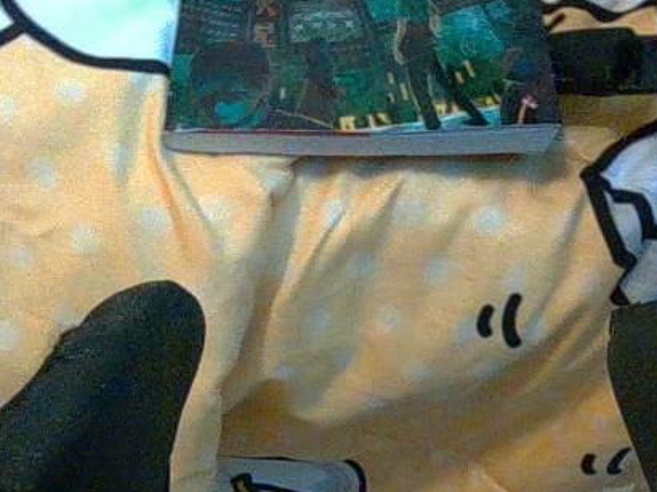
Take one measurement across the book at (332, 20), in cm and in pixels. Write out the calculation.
Physical size: about 14.2 cm
Edges: (178, 20), (540, 20)
Size in pixels = 540 - 178 = 362 px
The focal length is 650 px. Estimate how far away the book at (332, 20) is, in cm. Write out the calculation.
Distance from the camera = focal length * physical size / size in pixels = 650 * 14.2 / 362 = 25.5 cm
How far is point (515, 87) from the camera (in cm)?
24.2
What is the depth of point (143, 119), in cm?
24.0
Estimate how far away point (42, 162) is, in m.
0.236
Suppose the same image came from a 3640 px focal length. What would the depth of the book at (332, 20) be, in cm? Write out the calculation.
Distance from the camera = focal length * physical size / size in pixels = 3640 * 14.2 / 362 = 142.8 cm
